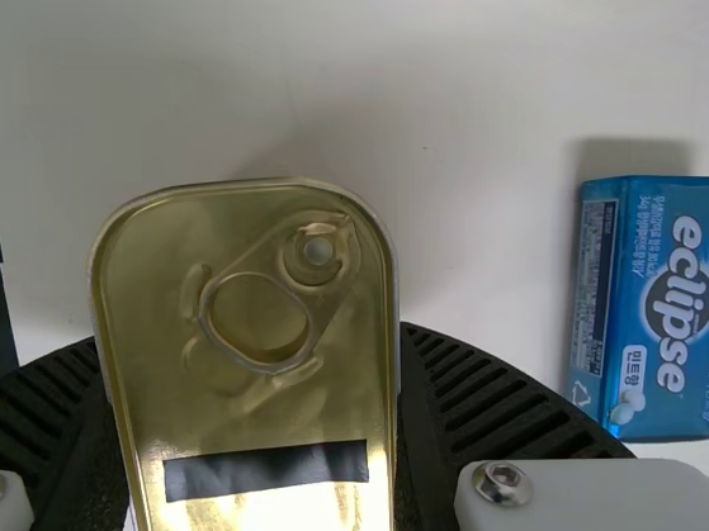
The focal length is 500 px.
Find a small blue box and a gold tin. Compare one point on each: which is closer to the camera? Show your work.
Small blue box: at (639, 328), depth ≈ 14.2 cm
Gold tin: at (245, 294), depth ≈ 8.8 cm
Comparison: 8.8 < 14.2
Answer: gold tin
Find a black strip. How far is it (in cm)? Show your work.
Position in the image: (208, 475)
Opposite edges: (166, 480), (366, 460)
Apparent span = √((366 − 166)² + (480 − 460)²) = 201 px
Actual span ≈ 3.8 cm
Distance = focal length × actual span / apparent span = 500 × 3.8 / 201 = 9.5 cm
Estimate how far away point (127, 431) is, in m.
0.090
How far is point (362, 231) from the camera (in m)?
0.088
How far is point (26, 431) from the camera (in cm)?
7.9
